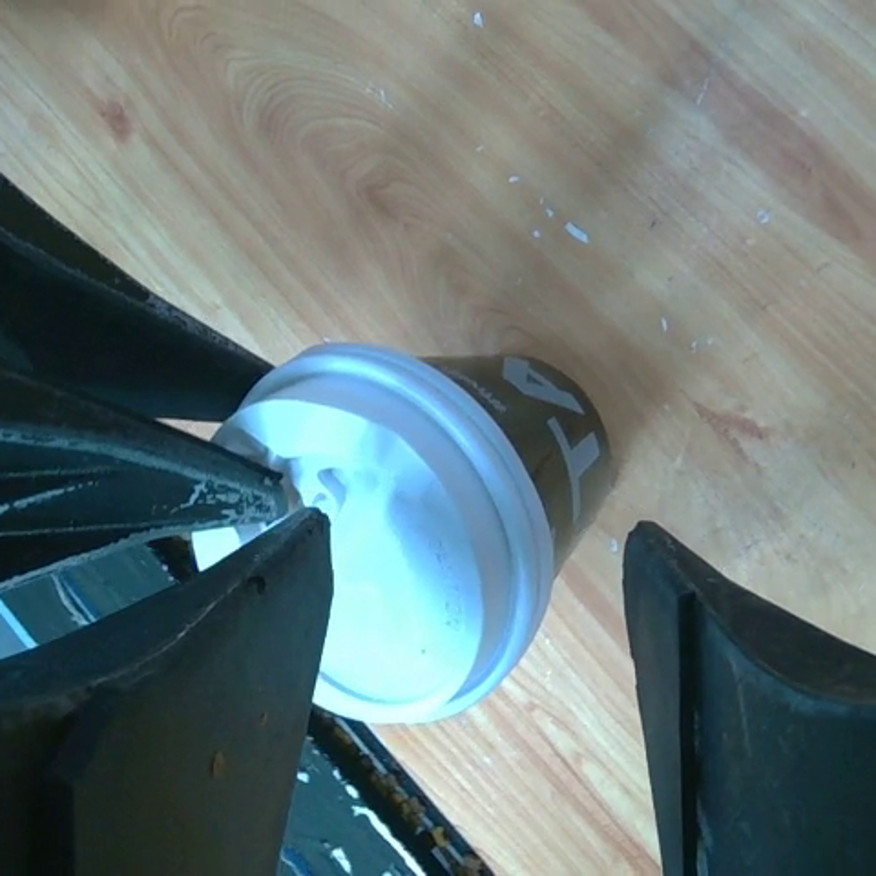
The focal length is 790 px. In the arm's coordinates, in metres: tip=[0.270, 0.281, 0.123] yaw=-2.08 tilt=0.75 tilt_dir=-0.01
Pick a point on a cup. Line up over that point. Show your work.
Cup: pixel (448, 451)
Spot straight below the gripper: (484, 522)
Gap right in the image ≈ -0.008 m
Gap up in the image ≈ 0.014 m
Image right, in the arm's axes = (cos(yaw), sin(yaw)) = (cos(-2.08), sin(-2.08)) = (-0.487, -0.873)
Image up, in the arm's axes = (-sin(yaw), cos(yaw)) = (0.873, -0.487)
Move = gap right · image right + gap up · image up = -0.008 · (-0.487, -0.873) + 0.014 · (0.873, -0.487) = (0.016, 0.000) m
New position = tip + move = (0.270, 0.281) + (0.016, 0.000) = (0.286, 0.281) m
Distance to move = √(0.016² + 0.000²) = 0.016 m
Lined up to begin with (within 0.02 m)? 0.016 < 0.02, so yes
